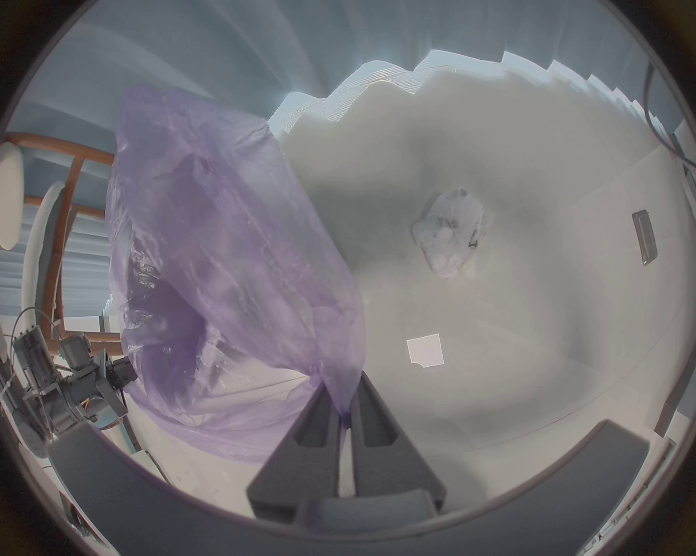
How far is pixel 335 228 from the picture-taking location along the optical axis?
0.324m

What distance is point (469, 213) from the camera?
0.579 ft

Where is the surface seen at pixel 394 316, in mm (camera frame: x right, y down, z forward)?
(74, 59, 284)

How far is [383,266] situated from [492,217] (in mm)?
195

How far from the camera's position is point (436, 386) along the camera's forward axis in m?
0.254

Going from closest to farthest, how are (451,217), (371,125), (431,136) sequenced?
(451,217) < (431,136) < (371,125)

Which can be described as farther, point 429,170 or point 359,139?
point 359,139

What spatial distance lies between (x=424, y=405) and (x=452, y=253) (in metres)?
0.243

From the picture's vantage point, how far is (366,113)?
0.321 m

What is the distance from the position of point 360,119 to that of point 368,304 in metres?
0.378

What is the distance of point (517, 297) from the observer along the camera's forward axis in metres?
0.225

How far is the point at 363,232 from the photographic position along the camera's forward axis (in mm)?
308

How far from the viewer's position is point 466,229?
188mm

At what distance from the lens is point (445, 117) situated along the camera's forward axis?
26.9 cm

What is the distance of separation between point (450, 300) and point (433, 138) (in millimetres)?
291

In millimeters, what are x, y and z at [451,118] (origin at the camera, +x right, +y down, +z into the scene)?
(202, -310, 265)

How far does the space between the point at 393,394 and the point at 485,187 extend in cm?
37.3

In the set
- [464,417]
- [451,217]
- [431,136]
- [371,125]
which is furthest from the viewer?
[371,125]

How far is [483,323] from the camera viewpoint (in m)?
0.240

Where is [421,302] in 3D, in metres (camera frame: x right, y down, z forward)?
(0.113, 0.036, 0.272)

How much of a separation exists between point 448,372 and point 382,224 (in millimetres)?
259

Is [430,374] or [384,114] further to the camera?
[384,114]

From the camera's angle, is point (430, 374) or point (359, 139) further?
point (359, 139)
